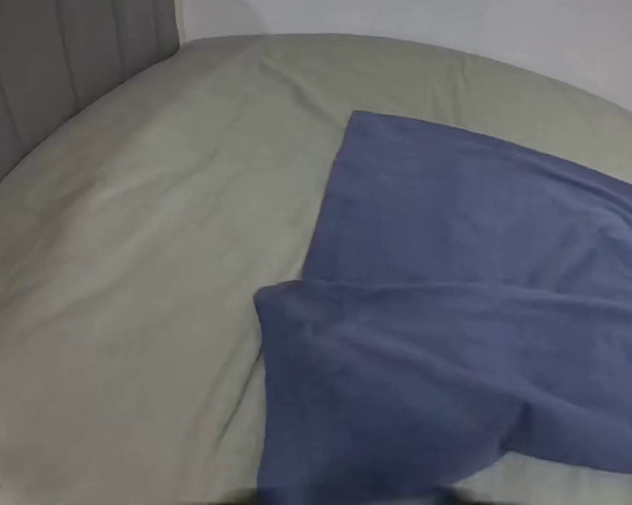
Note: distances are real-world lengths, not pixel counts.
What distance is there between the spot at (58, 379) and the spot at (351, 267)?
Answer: That's roughly 18.8 cm.
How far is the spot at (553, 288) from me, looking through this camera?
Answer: Roughly 21.7 cm from the viewpoint.
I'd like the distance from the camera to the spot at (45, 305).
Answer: Somewhere near 20.8 cm.
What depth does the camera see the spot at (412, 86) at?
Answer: Maybe 52.5 cm.
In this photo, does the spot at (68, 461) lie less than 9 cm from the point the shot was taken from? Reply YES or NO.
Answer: NO
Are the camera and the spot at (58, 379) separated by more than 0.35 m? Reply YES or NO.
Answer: NO
